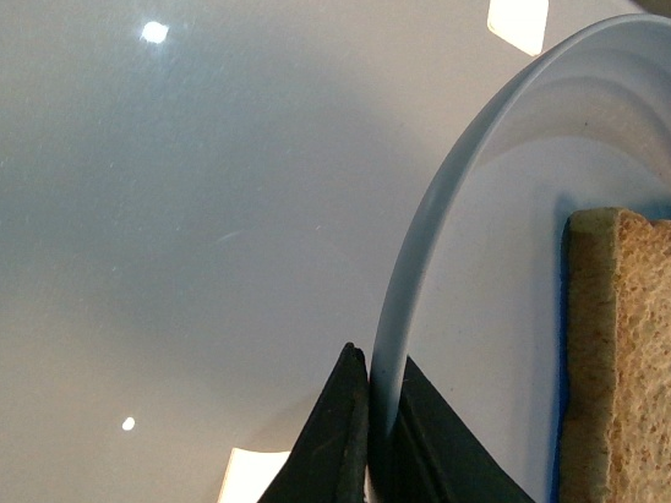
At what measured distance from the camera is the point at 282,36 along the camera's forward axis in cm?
29.3

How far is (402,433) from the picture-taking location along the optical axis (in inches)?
2.97

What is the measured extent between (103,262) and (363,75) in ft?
0.637

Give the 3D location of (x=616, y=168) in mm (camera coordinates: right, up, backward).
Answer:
(91, 27, -158)

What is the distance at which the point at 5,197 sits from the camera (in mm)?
216

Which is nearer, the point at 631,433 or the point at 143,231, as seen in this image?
the point at 631,433

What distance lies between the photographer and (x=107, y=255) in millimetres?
231

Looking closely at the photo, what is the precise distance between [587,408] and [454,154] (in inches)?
3.49

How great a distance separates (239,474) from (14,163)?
7.13 inches

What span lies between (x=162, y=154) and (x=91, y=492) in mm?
163

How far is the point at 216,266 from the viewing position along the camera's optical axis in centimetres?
24.8

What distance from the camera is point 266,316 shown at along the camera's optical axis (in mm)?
253

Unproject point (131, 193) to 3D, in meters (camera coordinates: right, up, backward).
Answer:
(-0.101, 0.029, -0.240)

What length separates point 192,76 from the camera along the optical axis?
26.4 centimetres

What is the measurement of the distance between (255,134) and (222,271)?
81 mm

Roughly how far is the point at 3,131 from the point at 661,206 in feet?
0.893

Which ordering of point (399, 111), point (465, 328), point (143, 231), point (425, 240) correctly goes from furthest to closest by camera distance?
1. point (399, 111)
2. point (143, 231)
3. point (465, 328)
4. point (425, 240)

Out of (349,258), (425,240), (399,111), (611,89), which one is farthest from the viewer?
(399,111)

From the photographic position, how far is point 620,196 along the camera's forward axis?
0.159m

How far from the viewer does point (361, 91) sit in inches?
12.29

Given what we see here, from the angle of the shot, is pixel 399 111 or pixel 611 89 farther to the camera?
pixel 399 111

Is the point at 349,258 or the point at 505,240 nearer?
the point at 505,240

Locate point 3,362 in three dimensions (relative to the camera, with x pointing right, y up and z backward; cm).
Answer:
(-14.4, -4.8, -20.7)
